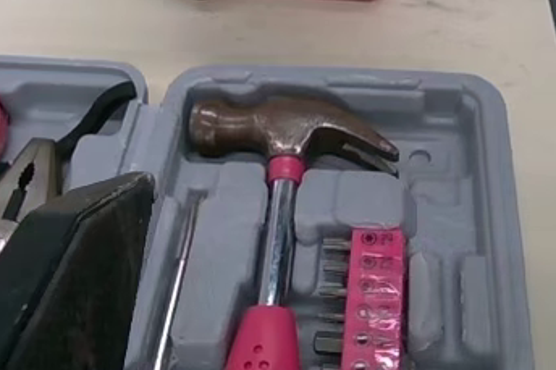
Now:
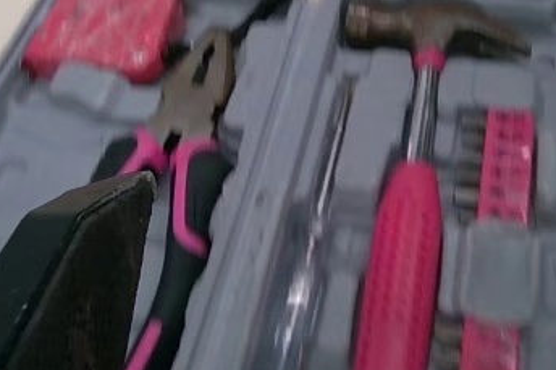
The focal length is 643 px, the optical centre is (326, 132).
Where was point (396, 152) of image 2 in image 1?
[247, 290]
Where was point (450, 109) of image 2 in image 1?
[309, 229]
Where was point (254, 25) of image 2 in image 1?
[83, 135]
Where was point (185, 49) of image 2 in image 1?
[2, 170]
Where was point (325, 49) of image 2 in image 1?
[165, 162]
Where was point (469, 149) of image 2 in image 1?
[332, 279]
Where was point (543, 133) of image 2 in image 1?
[415, 254]
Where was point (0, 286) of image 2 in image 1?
on the gripper
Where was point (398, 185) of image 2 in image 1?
[247, 336]
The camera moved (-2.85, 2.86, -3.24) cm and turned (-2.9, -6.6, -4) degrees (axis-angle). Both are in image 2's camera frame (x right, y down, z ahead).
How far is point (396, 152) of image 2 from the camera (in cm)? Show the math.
Same point in image 1: (247, 290)
Lens distortion: small
Corrected for the turn = (247, 290) rotated by (2.9, 6.6, 4) degrees = (312, 252)
Parallax in y = 252 - 152 = 100 px
Pixels from centre = 252 - 132 = 120 px
Depth = (focal length × move down - pixels from centre × move ahead) / parallax = (643 × 2.86 - 120 × (-3.24)) / 100 = (1838.98 - (-388.8)) / 100 = 2227.78 / 100 = 22.3 cm
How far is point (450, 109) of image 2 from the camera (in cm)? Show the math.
Same point in image 1: (309, 229)
Lens distortion: small
Corrected for the turn = (309, 229) rotated by (2.9, 6.6, 4) degrees = (377, 197)
Parallax in y = 197 - 109 = 88 px
Pixels from centre = 197 - 132 = 65 px
Depth = (focal length × move down - pixels from centre × move ahead) / parallax = (643 × 2.86 - 65 × (-3.24)) / 88 = (1838.98 - (-210.6)) / 88 = 2049.58 / 88 = 23.3 cm
